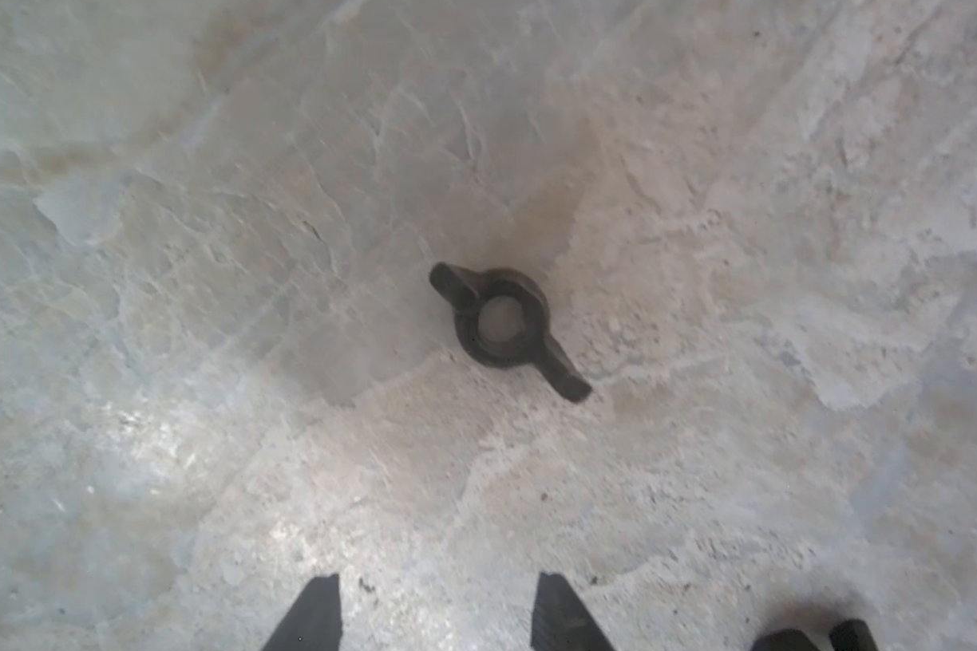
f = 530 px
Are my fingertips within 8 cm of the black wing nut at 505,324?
yep
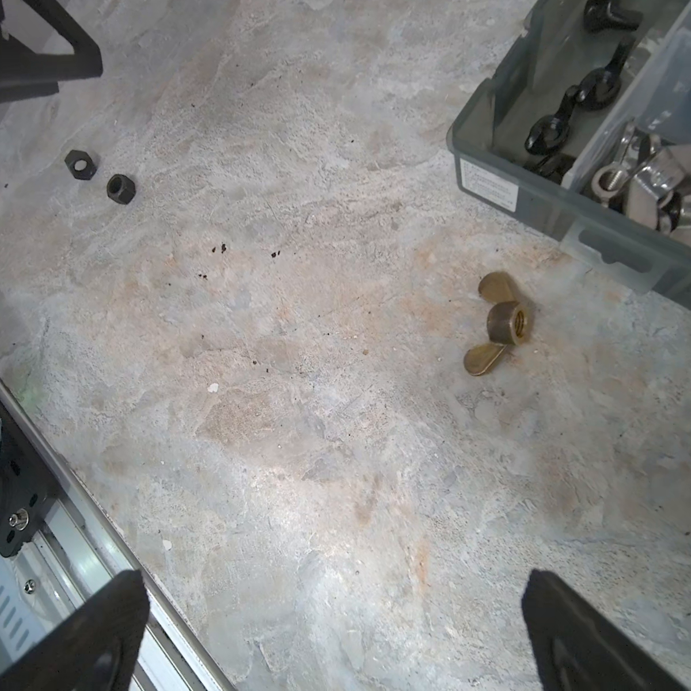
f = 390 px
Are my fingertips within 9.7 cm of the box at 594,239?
nope
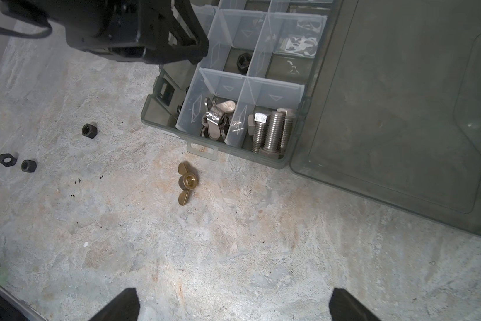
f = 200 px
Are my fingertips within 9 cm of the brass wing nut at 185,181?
nope
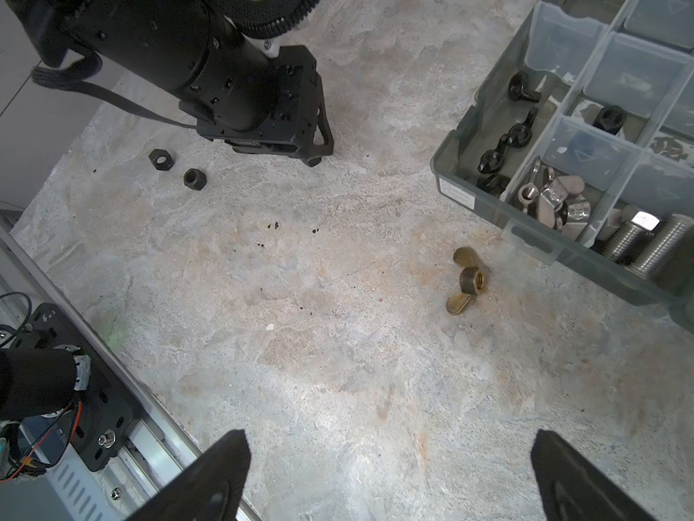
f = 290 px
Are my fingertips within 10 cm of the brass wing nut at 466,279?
nope
